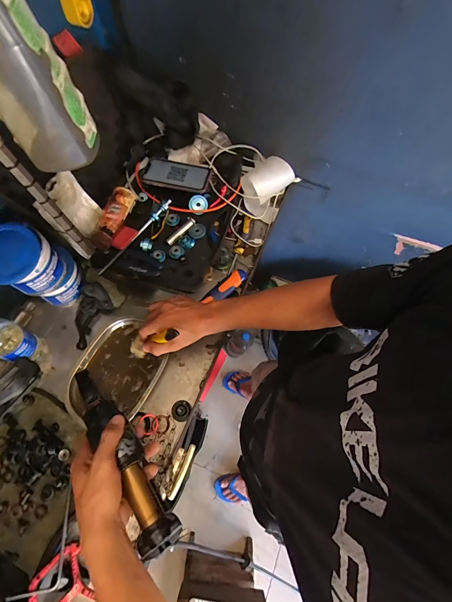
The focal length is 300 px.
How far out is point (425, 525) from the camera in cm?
18.7

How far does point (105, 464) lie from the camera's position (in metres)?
0.359

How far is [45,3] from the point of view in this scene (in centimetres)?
49.0

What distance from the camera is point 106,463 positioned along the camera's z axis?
36.0 centimetres

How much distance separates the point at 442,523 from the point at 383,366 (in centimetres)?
11.3

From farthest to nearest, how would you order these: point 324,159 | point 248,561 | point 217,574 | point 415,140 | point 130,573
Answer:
1. point 217,574
2. point 248,561
3. point 324,159
4. point 415,140
5. point 130,573

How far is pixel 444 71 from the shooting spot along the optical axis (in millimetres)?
436

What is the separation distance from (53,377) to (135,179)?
18.71 inches

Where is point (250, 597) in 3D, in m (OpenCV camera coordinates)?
(0.072, 0.861, 0.883)

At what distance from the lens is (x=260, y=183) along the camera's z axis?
0.691 meters

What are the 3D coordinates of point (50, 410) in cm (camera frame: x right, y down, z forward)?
(-33.4, 20.9, 57.9)

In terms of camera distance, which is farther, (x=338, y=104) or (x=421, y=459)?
(x=338, y=104)

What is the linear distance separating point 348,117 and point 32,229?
0.614m

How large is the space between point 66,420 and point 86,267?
309mm

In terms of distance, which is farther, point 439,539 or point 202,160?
point 202,160

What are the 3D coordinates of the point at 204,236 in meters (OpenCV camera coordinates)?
(-0.045, -0.139, 0.654)

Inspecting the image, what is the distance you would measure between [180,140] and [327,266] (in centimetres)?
65.9

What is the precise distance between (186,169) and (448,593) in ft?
2.390

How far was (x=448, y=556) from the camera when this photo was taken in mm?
171

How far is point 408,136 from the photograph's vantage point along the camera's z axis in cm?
57.8

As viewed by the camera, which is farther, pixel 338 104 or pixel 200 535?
pixel 200 535

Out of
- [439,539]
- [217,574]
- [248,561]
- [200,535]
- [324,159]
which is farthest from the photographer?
[200,535]

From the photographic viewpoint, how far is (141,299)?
666 millimetres
